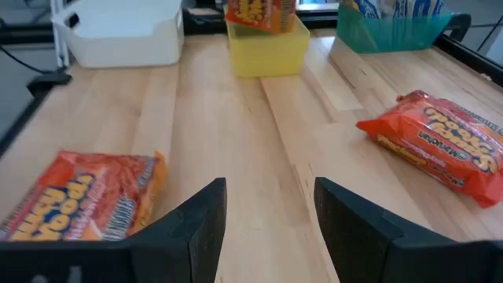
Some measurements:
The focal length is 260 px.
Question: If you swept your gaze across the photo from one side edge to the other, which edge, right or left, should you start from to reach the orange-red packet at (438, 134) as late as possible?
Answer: left

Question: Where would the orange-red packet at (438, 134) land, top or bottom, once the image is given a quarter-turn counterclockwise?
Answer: top

